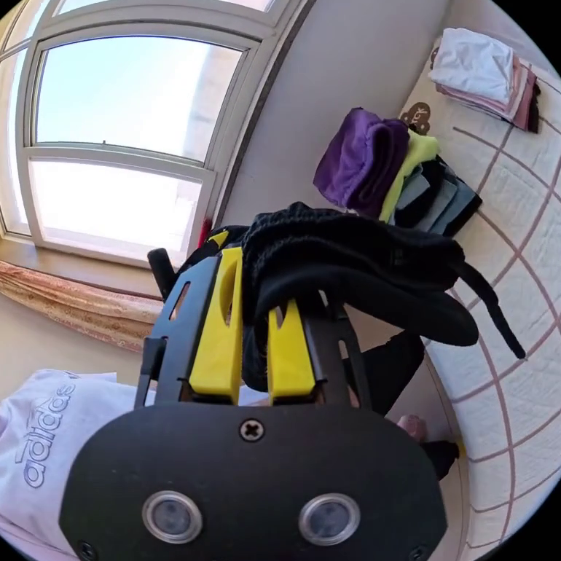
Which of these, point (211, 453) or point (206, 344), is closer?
point (211, 453)

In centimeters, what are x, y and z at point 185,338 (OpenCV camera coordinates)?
(-3.5, 2.2, 6.9)

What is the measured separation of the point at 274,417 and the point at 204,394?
25mm

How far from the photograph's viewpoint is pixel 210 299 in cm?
8.6

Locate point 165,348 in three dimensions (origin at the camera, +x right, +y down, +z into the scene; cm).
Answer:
(-4.3, 2.6, 6.7)

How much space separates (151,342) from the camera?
0.217ft

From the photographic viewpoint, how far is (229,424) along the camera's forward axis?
45 millimetres

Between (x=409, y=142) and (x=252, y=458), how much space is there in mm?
675

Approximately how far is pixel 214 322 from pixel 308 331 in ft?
0.122

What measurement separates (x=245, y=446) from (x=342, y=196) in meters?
0.710

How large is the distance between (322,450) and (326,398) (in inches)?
0.72

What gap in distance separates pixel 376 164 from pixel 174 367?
0.618 meters

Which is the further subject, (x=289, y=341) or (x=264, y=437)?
(x=289, y=341)

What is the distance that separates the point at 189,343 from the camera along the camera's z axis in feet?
0.222

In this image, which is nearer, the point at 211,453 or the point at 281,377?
the point at 211,453

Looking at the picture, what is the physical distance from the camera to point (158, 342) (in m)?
0.067

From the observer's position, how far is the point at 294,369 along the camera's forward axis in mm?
66

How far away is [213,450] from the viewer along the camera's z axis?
39 millimetres

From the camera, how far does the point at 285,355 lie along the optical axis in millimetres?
70

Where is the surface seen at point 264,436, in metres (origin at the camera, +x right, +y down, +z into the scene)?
(-0.003, 0.040, 0.044)

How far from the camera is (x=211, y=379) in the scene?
6.0cm
